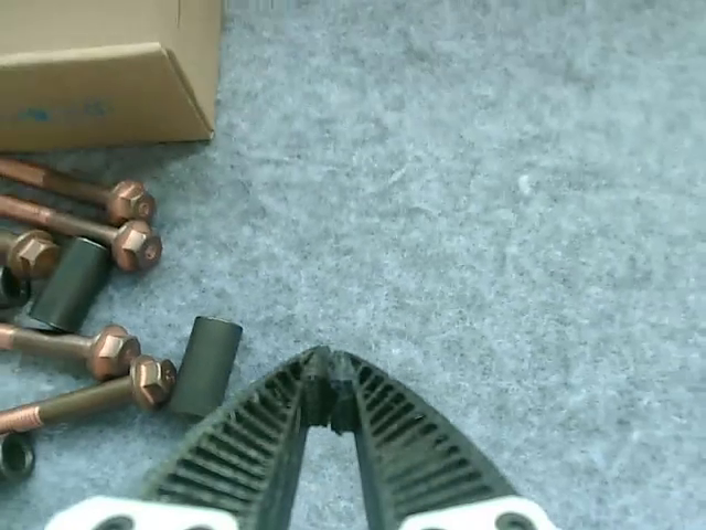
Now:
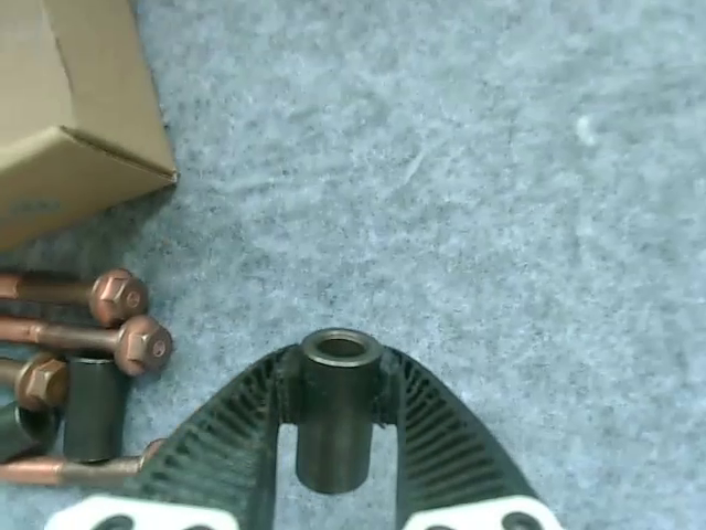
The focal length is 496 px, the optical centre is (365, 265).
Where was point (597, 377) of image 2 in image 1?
[500, 362]
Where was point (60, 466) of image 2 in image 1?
[14, 331]
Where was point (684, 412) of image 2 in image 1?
[561, 405]
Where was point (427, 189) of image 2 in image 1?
[403, 194]
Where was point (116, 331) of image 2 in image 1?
[118, 228]
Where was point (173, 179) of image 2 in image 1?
[210, 136]
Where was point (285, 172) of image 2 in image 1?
[298, 156]
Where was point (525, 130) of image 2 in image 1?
[483, 174]
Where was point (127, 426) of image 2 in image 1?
[88, 318]
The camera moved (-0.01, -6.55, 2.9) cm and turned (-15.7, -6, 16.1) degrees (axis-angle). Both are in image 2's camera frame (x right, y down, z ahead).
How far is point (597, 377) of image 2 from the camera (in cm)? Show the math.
Match in image 1: (500, 362)
Lens distortion: small
Without the rotation = (500, 362) rotated by (15.7, 6, -16.1) degrees = (560, 178)
Shift in y = 178 − 377 = -199 px
Pixels from centre = 178 − 265 = -87 px
Depth = (focal length × move down − pixels from centre × move ahead) ÷ shift = (496 × (-6.55) − (-87) × 2.9) ÷ (-199) = (-3248.8 − (-252.3)) ÷ (-199) = -2996.5 ÷ (-199) = 15.1 cm
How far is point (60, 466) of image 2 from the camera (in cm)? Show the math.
Match in image 1: (14, 331)
Lens distortion: small
Without the rotation = (14, 331) rotated by (15.7, 6, -16.1) degrees = (104, 277)
Shift in y = 277 − 466 = -189 px
Pixels from centre = 277 − 265 = 12 px
Depth = (focal length × move down − pixels from centre × move ahead) ÷ shift = (496 × (-6.55) − 12 × 2.9) ÷ (-189) = (-3248.8 − 34.8) ÷ (-189) = -3283.6 ÷ (-189) = 17.4 cm
